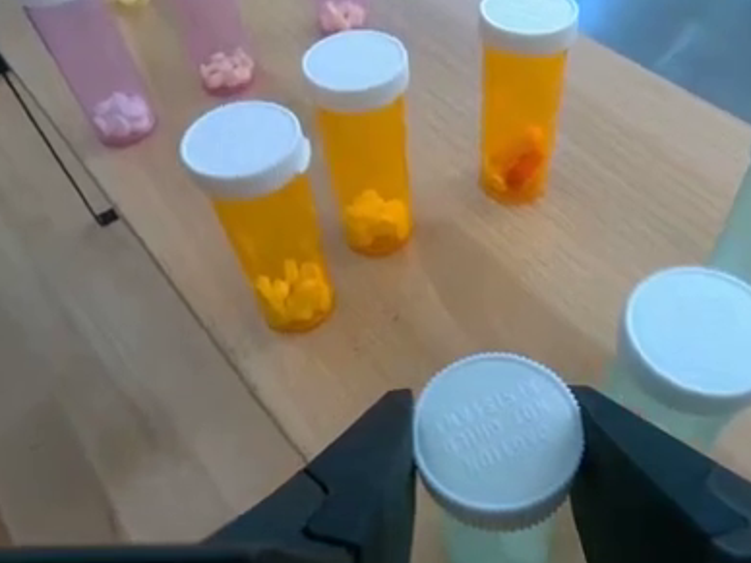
Width of the ribbed matt white plastic cap located at (244, 149) greater than 6 centimetres?
No
